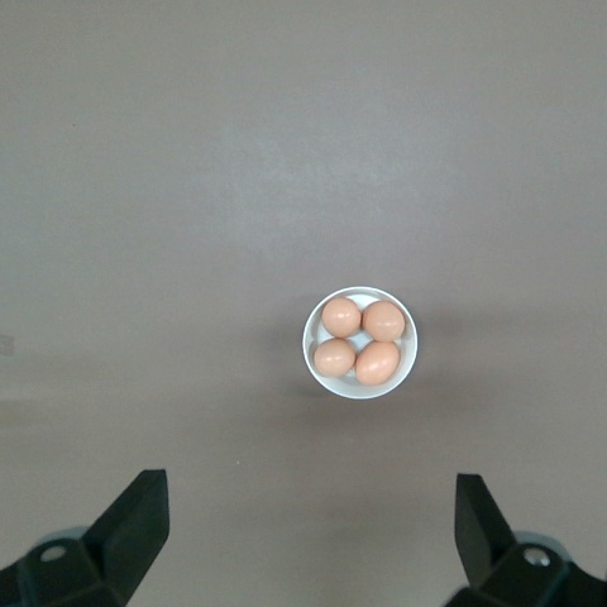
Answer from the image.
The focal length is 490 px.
- fingertip-to-bowl at (x=347, y=386) distance: 36.6 cm
- side offset from the gripper to the tan-orange egg at (x=335, y=354): right by 0.1 cm
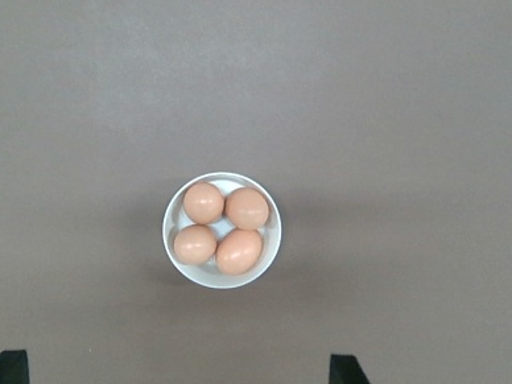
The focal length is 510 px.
- fingertip-to-tan-orange egg at (x=203, y=199) distance: 34.7 cm
